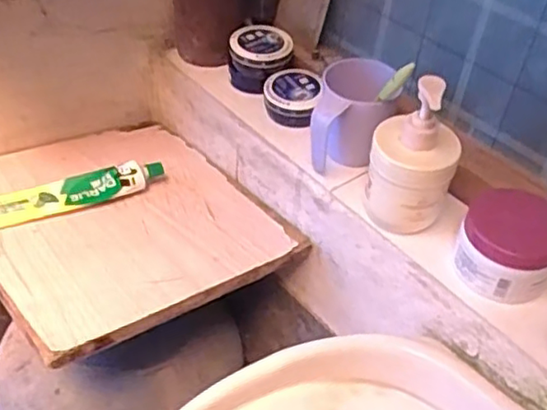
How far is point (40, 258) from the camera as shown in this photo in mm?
638

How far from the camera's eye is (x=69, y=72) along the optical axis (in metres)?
0.791

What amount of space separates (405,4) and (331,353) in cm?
38.4

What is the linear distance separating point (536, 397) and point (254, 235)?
0.318 metres

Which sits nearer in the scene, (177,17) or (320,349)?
(320,349)

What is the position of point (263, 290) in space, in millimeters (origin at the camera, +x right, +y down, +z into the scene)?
(-13, 110, 823)

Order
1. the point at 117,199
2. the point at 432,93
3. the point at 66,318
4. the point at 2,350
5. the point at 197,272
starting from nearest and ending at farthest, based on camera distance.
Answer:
the point at 432,93, the point at 66,318, the point at 197,272, the point at 117,199, the point at 2,350

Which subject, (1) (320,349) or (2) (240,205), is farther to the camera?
(2) (240,205)

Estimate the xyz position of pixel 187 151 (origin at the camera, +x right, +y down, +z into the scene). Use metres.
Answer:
(-0.112, -0.069, 0.830)

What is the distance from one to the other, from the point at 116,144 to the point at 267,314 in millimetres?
303

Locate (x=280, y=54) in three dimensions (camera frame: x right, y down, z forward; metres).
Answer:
(0.008, -0.175, 0.743)

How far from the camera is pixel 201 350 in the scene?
2.548ft

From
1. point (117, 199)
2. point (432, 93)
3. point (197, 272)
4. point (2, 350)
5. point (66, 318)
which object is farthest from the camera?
point (2, 350)

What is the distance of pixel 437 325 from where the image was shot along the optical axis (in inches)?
23.00

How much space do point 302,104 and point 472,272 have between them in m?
0.271

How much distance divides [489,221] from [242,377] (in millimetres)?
252

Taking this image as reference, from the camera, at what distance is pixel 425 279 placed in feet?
1.920

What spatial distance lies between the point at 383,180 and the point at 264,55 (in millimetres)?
247

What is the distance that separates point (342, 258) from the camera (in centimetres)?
66.8

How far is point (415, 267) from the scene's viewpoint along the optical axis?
58.8cm

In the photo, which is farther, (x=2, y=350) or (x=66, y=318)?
(x=2, y=350)

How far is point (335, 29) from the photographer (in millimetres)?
763

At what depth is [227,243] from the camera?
0.678 meters
